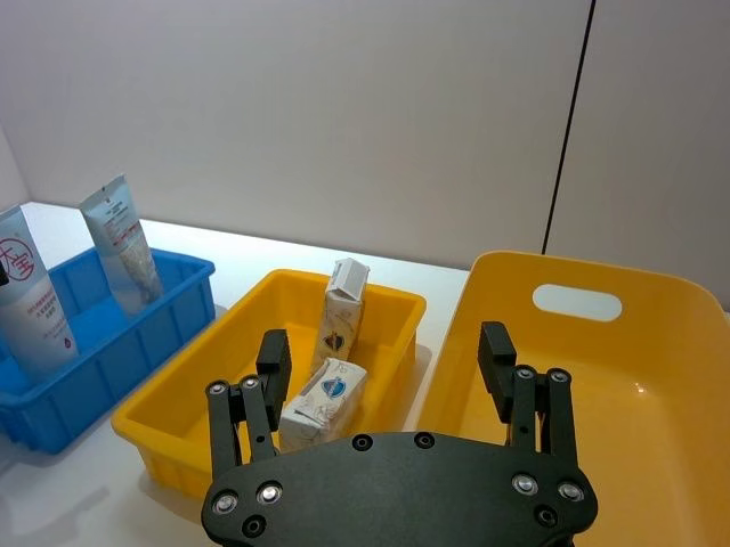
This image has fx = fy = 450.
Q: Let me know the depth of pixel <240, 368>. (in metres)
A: 0.456 metres
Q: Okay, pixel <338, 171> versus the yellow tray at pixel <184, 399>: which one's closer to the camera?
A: the yellow tray at pixel <184, 399>
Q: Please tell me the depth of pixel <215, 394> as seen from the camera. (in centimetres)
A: 14.7 centimetres
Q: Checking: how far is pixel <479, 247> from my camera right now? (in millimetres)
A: 627 millimetres
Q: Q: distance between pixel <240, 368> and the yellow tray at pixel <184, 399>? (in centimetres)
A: 7.8 centimetres
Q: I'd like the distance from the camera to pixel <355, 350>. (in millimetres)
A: 488 millimetres
